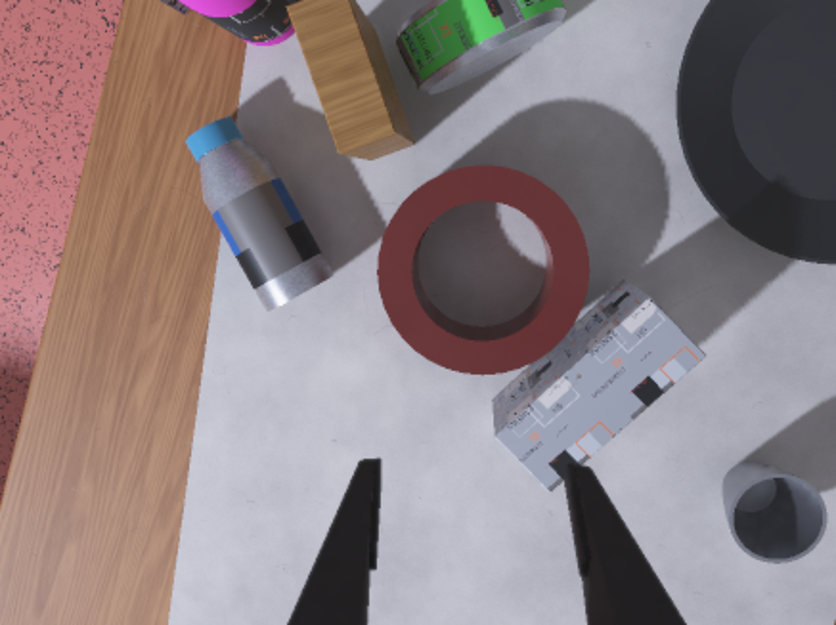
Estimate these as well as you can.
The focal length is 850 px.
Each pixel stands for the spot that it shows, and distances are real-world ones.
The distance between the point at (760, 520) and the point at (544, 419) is 16.7 centimetres.
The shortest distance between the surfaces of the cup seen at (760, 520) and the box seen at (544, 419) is 7.7 centimetres.
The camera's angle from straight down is 9°.
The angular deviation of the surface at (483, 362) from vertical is 90°.
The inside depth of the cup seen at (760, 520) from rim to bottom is 4.6 centimetres.
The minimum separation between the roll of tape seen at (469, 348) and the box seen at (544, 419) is 0.7 centimetres.
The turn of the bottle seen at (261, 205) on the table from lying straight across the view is 61°.
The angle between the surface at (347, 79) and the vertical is 90°.
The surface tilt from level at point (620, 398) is 0°.
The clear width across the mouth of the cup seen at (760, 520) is 4.6 centimetres.
